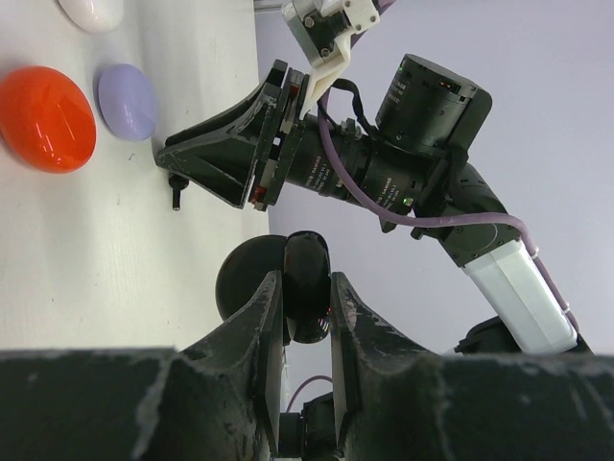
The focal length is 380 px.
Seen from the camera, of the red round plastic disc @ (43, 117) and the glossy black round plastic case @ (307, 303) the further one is the red round plastic disc.
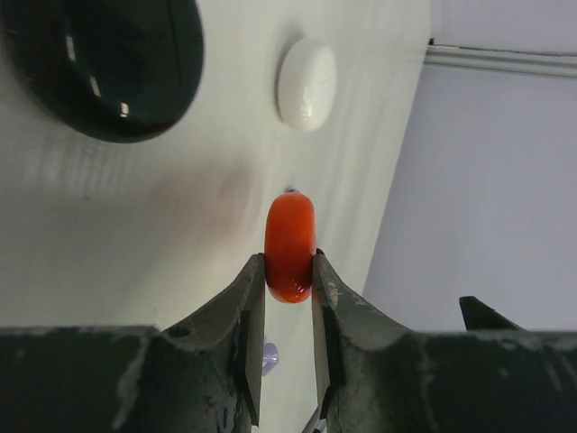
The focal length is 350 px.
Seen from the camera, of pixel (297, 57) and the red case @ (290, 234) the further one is pixel (297, 57).
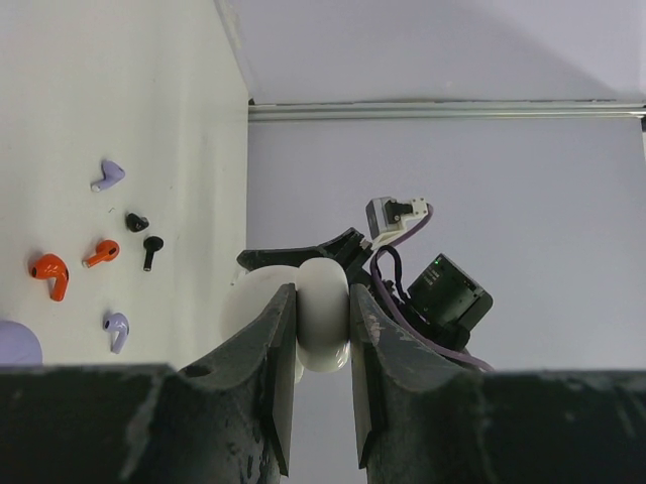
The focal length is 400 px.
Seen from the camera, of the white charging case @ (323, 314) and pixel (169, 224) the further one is pixel (169, 224).
